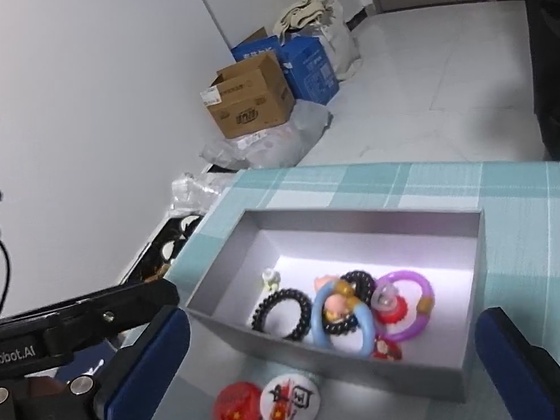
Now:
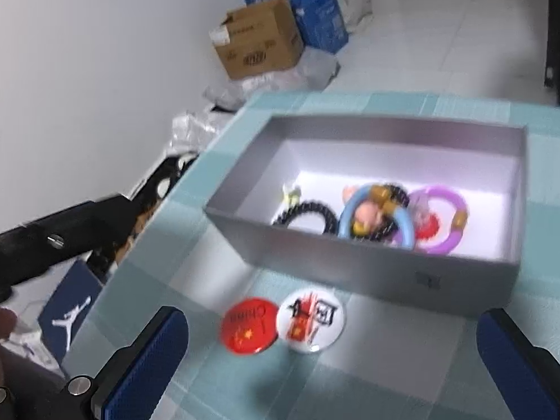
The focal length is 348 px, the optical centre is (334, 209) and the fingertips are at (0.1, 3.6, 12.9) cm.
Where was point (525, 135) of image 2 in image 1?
[482, 218]
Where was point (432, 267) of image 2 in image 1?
[387, 370]
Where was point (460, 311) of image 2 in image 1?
[424, 393]
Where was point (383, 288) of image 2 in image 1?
[351, 377]
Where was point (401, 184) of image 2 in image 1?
[368, 271]
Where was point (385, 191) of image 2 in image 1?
[347, 287]
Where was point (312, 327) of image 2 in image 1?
[291, 410]
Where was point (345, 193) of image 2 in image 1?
[316, 282]
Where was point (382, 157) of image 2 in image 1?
[352, 244]
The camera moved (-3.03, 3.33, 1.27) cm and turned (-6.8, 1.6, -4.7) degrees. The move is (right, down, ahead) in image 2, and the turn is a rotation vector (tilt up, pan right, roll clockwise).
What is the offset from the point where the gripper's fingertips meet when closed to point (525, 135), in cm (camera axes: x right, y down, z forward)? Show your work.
In image 1: (482, 218)
Lens distortion: too large to triangulate
Depth ≈ 17.1 cm
Right of the camera ≈ 10.8 cm
Down from the camera ≈ -4.2 cm
Offset = (right, down, depth) − fingertips = (10.8, -4.2, 17.1) − (0.1, 3.6, 12.9) = (10.7, -7.8, 4.2) cm
If I closed now, would that point be between the fingertips? no
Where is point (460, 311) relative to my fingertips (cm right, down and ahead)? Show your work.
In image 1: (424, 393)
Lens distortion: significant, but it mostly cancels in the depth
With the camera's turn undone = (424, 393) rotated by (6.8, -1.6, 4.7) degrees = (396, 348)
Parallax in x = 396 − 460 = -64 px
Pixels from centre = 396 − 334 = 62 px
Depth = (focal length × move right − pixels from centre × move ahead) ÷ parallax = (348 × (-3.03) − 62 × 1.27) ÷ (-64) = (-1054.44 − 78.74) ÷ (-64) = -1133.18 ÷ (-64) = 17.7 cm
Right of the camera ≈ 7.0 cm
Down from the camera ≈ 5.6 cm
Offset = (right, down, depth) − fingertips = (7.0, 5.6, 17.7) − (0.1, 3.6, 12.9) = (6.9, 2.0, 4.8) cm
If I closed now, would that point be between the fingertips? no
